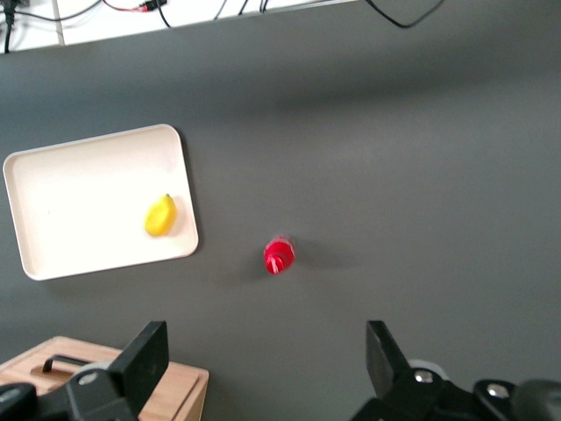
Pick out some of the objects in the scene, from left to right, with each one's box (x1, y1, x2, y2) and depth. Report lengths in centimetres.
wooden box: [0, 337, 209, 421]; 58.4 cm
white tray: [4, 125, 198, 281]; 68.6 cm
yellow toy fruit: [145, 195, 177, 237]; 64.7 cm
red bottle: [264, 235, 295, 275]; 57.5 cm

